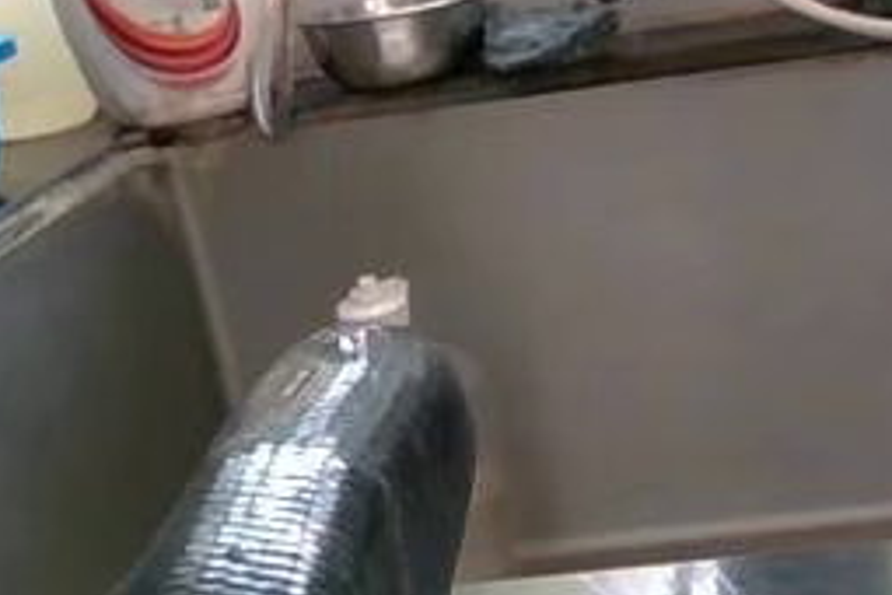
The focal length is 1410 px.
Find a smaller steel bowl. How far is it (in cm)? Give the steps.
Position in the image: (404, 36)
Opposite edges: (317, 52), (479, 25)
Size in pixels = √((479 − 317)² + (52 − 25)²) = 164 px
Physical size ≈ 7.0 cm
Distance = focal length × physical size / size in pixels = 1410 × 7.0 / 164 = 60.2 cm
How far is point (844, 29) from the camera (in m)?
0.580
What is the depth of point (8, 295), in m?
0.473
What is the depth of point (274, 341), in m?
0.633
